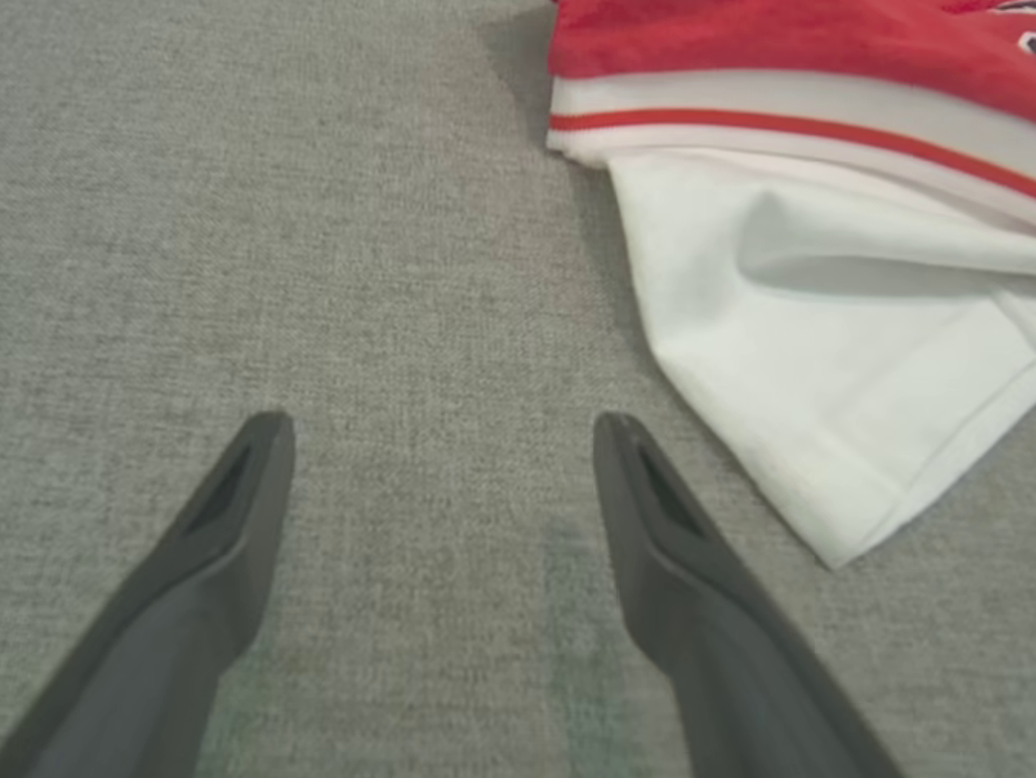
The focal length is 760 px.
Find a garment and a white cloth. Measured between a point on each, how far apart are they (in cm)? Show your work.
Garment: at (930, 145), depth ~ 14.7 cm
White cloth: at (869, 317), depth ~ 14.6 cm
Gap across the image ~ 3.7 cm
Depth gap = 14.7 - 14.6 = 0.1 cm
Distance = sqrt(gap across the image**2 + depth gap**2) = sqrt(3.7**2 + 0.1**2) = 3.7 cm
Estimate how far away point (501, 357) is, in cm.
13.4
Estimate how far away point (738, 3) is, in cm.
15.0
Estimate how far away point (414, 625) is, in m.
0.105
